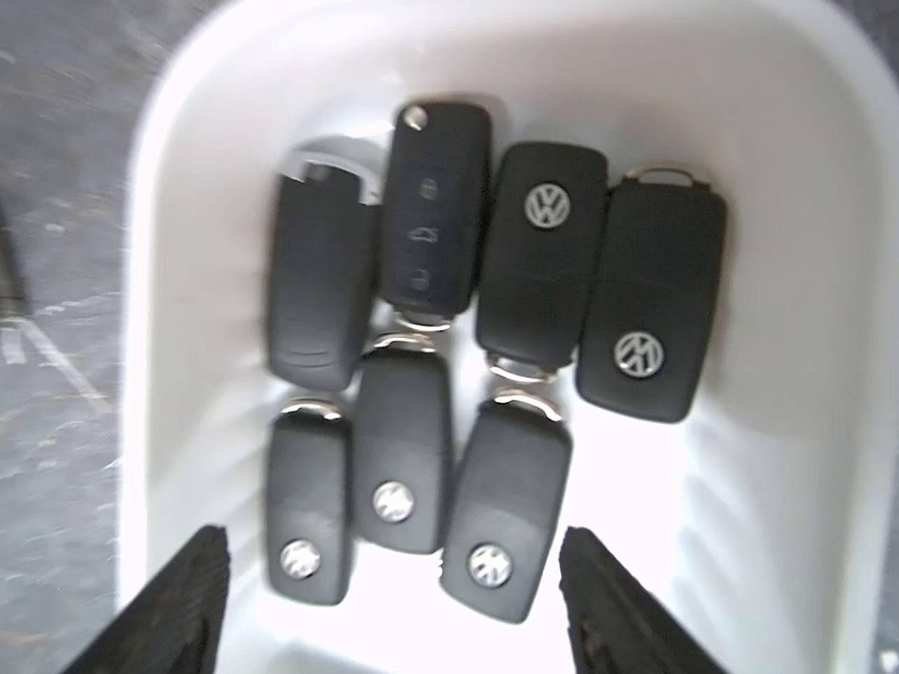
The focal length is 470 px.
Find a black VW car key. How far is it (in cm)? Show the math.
Pixel: (325, 232)
Opposite edges: (270, 258), (375, 267)
Apparent span = sqrt((375 - 270)^2 + (267 - 258)^2) = 105 px
Actual span ≈ 3.7 cm
Depth = focal length * actual span / apparent span = 470 * 3.7 / 105 = 16.6 cm
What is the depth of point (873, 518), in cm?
8.7
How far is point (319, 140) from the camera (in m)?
0.164
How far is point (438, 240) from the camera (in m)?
0.148
